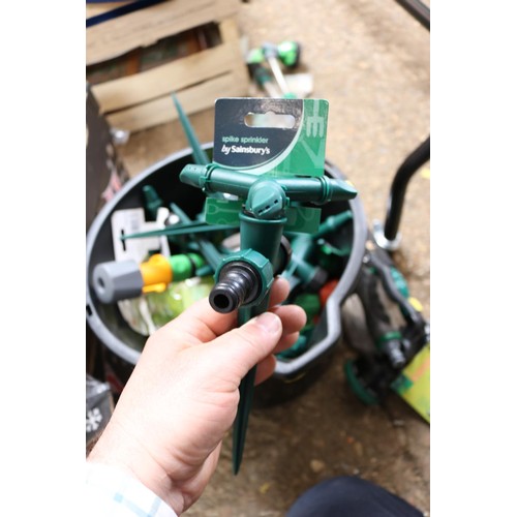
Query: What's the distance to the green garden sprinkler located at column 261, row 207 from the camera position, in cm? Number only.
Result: 63.5
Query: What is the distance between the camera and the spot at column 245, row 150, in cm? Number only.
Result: 68.4
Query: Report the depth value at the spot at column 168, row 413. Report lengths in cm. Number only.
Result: 65.8
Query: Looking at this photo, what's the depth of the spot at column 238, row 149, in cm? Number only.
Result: 68.7
